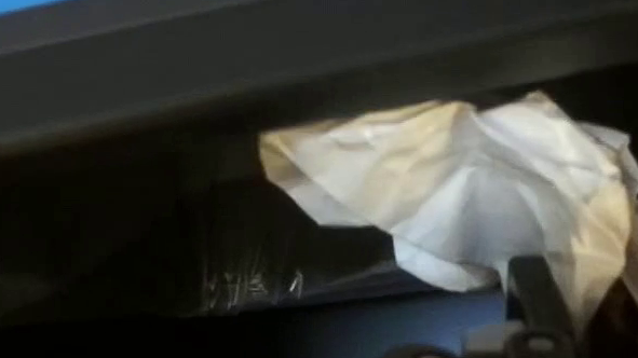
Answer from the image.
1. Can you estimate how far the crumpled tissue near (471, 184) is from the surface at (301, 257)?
About 39.1 centimeters, straight-line.
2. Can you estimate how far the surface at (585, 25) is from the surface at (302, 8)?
About 4.4 centimeters, straight-line.
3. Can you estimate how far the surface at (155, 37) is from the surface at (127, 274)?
About 37.5 centimeters, straight-line.
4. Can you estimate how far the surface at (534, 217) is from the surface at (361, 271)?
About 38.0 centimeters, straight-line.
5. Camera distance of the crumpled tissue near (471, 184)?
Around 16.3 centimeters.
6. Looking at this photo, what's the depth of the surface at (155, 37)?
It's roughly 13.7 centimeters from the lens.
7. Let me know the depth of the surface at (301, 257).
The depth is 54.8 centimeters.
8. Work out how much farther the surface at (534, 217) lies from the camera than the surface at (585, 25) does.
The surface at (534, 217) is 4.5 centimeters farther back.
